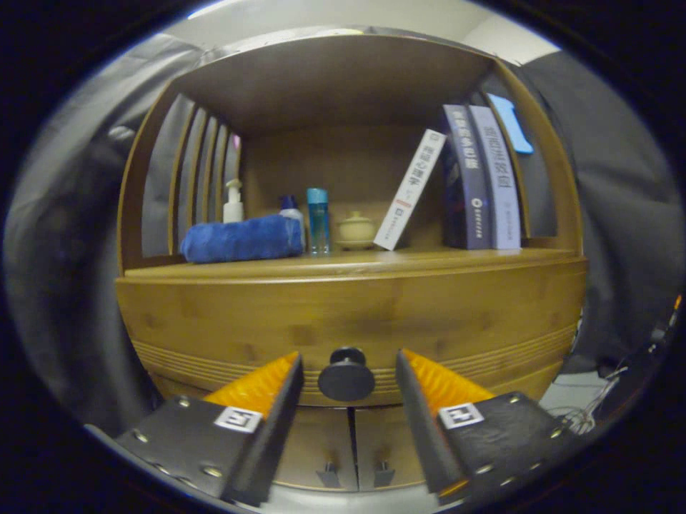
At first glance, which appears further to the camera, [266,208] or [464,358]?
[266,208]

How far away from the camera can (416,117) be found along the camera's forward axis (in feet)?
1.49

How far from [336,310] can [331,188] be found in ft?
1.36

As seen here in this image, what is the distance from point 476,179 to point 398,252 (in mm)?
169

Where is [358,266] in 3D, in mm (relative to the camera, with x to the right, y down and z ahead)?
(12, 8, 180)

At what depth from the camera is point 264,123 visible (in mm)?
459

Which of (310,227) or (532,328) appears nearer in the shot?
(532,328)

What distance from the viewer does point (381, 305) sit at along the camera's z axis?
0.565 feet

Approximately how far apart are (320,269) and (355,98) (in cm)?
44.6

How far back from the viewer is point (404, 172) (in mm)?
512

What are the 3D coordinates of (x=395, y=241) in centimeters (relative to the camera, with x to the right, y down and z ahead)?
(8.2, -2.8, 35.9)

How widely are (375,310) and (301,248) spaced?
0.619 feet

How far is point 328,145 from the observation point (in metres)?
0.52

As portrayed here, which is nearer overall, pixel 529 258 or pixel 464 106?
pixel 529 258

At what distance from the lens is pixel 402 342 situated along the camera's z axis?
174 mm

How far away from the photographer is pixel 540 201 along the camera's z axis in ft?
1.79

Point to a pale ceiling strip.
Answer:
(346, 13)

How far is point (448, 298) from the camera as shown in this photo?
6.69 inches
